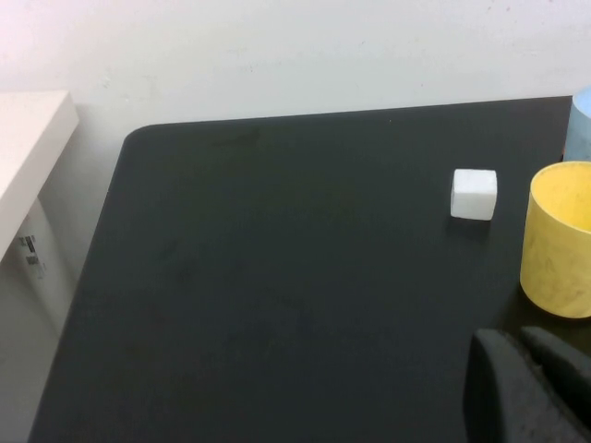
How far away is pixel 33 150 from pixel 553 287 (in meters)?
0.43

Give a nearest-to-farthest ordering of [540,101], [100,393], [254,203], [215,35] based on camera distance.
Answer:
1. [100,393]
2. [254,203]
3. [215,35]
4. [540,101]

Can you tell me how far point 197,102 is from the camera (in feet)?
2.07

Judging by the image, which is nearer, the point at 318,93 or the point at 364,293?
the point at 364,293

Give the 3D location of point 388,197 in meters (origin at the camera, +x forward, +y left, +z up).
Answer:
(0.514, -0.083, 0.026)

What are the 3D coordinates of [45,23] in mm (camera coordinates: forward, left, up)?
(563, 250, 202)

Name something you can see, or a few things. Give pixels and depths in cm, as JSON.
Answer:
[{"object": "yellow cup", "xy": [560, 240], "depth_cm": 35.3}]

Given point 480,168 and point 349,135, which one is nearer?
point 480,168

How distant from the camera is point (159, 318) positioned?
1.352 ft

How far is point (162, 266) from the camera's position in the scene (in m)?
0.46

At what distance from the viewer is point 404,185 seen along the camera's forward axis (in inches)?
20.74

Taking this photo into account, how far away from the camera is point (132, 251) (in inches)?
18.59

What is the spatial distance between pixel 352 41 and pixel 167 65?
0.648 feet

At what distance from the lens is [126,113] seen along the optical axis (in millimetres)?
634

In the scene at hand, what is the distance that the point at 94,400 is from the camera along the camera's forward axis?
0.36m

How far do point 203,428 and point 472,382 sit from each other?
262mm

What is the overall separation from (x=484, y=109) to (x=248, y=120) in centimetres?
26.5

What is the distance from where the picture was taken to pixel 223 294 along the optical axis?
0.43 m
